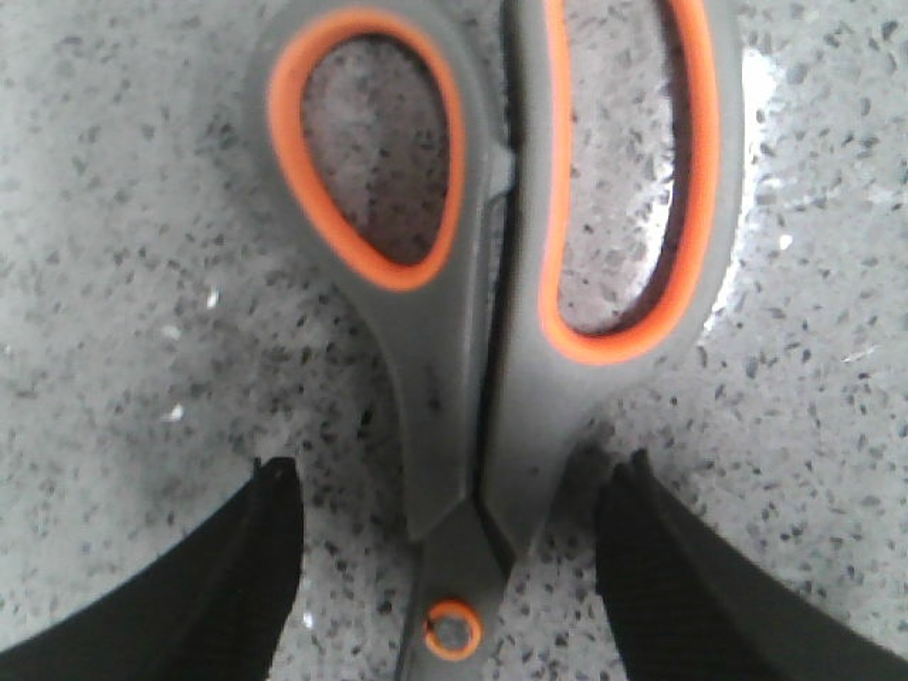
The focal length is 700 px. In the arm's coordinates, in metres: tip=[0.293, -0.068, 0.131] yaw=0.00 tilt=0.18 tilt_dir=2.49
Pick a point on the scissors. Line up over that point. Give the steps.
Scissors: pixel (493, 412)
Where the gripper would land: (456, 495)
Error right in the picture ≈ 0.006 m
Error up in the picture ≈ 0.015 m
Picture right, in the arm's axes = (cos(yaw), sin(yaw)) = (cos(0.00), sin(0.00)) = (1.000, 0.000)
Picture up, in the arm's axes = (-sin(yaw), cos(yaw)) = (0.000, 1.000)
Move = error right × picture right + error up × picture up = 0.006 × (1.000, 0.000) + 0.015 × (0.000, 1.000) = (0.006, 0.015) m
Target = tip + move = (0.293, -0.068) + (0.006, 0.015) = (0.299, -0.053) m
Distance to move = √(0.006² + 0.015²) = 0.016 m
Lined up before the move (within 0.02 m)? 0.016 < 0.02, so yes
